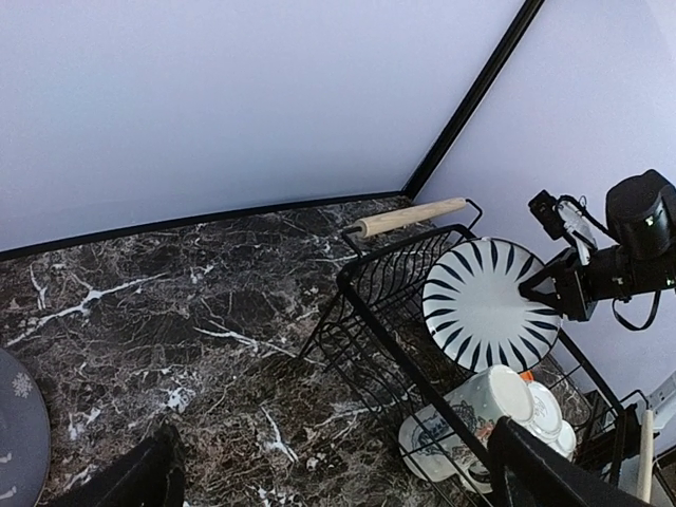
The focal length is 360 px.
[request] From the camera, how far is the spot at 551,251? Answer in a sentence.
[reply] It's about 73.1 centimetres away.
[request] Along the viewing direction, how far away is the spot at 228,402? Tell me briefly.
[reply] Approximately 36.0 centimetres.
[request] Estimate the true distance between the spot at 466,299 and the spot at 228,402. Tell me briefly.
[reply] Around 33.7 centimetres, point to point.
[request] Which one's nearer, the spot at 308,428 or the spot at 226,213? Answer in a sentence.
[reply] The closer one is the spot at 308,428.
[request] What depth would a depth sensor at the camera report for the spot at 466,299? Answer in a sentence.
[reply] That's 47.9 centimetres.
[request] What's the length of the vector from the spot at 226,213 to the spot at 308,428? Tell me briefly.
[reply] approx 36.0 centimetres
